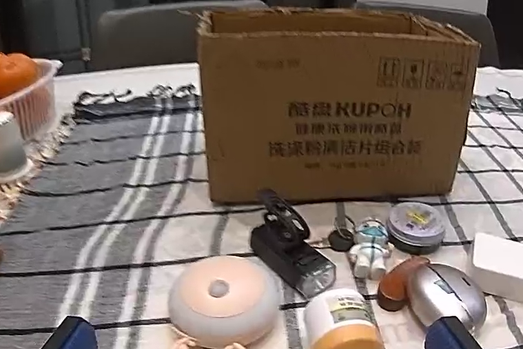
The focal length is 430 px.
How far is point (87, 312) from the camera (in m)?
0.27
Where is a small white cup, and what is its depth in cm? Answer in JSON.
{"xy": [4, 145], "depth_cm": 40.4}
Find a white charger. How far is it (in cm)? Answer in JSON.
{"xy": [504, 265], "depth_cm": 27.2}
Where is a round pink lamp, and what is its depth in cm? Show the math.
Pixel: (224, 303)
Endpoints: (168, 304), (280, 315)
Size in pixels = √((280 - 168)² + (315 - 304)²) = 113 px
True size ≈ 7.0 cm
Distance = focal length × true size / size in pixels = 430 × 7.0 / 113 = 26.6 cm
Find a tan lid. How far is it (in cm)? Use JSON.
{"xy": [343, 332], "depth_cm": 21.5}
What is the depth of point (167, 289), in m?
0.29
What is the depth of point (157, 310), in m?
0.28
